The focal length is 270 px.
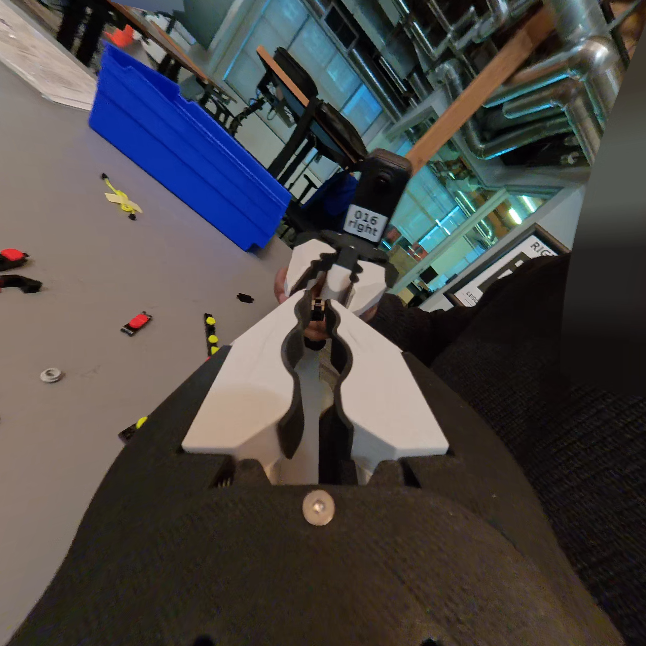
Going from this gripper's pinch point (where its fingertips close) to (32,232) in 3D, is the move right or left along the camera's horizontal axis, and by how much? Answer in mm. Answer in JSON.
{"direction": "left", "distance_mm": 221}

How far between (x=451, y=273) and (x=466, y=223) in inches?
31.85

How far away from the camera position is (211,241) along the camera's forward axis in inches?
16.18

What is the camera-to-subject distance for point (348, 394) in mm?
78

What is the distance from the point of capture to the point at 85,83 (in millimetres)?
471

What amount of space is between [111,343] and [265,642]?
211mm

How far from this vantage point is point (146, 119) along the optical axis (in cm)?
37.0

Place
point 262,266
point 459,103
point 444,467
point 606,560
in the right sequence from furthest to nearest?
1. point 459,103
2. point 262,266
3. point 606,560
4. point 444,467

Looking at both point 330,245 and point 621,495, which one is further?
point 330,245

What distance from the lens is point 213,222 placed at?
0.447 metres

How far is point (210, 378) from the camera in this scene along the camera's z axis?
0.273 feet

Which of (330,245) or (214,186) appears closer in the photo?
(330,245)

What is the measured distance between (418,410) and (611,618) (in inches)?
7.44

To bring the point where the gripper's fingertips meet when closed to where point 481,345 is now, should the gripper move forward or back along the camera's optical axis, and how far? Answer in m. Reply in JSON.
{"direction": "forward", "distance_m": 0.145}

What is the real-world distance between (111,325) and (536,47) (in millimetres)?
3765

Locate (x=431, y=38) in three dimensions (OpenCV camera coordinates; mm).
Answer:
(1362, -3585, 3412)

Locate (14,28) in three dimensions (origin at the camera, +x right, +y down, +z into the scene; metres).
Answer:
(-0.474, -0.453, 0.417)

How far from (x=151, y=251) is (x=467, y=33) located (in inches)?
163.95

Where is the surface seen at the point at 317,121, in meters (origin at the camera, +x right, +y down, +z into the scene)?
(-0.030, -1.076, 1.448)

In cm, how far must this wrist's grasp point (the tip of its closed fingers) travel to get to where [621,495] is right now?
21.0

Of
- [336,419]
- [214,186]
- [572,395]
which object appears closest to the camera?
[572,395]

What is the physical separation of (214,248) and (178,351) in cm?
22.0

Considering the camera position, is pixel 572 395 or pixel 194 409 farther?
pixel 572 395

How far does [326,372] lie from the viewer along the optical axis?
41.4 cm

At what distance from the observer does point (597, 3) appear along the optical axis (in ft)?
5.742

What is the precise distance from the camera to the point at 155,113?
365mm

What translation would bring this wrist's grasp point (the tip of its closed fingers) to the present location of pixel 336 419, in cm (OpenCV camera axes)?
(1.5, 11.9, 14.1)
